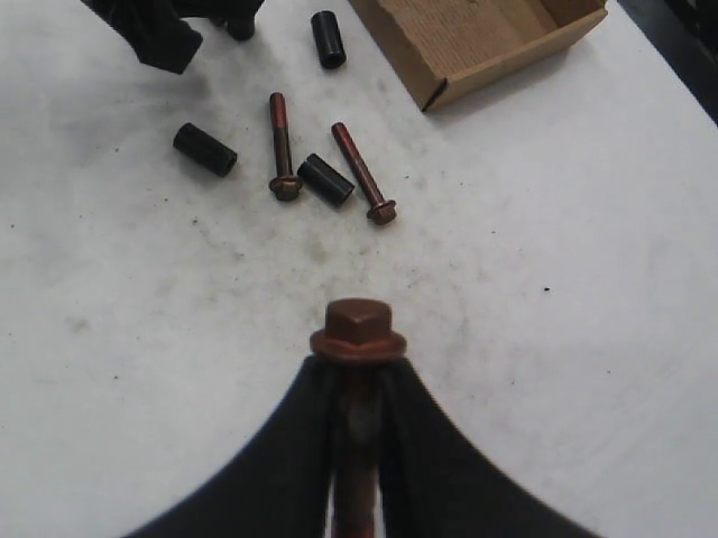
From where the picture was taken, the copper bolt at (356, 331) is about 11 centimetres away.
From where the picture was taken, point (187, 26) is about 26 centimetres away.
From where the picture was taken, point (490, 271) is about 36 centimetres away.
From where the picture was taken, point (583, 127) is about 41 centimetres away.
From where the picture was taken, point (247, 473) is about 7 centimetres away.
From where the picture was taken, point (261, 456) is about 8 centimetres away.
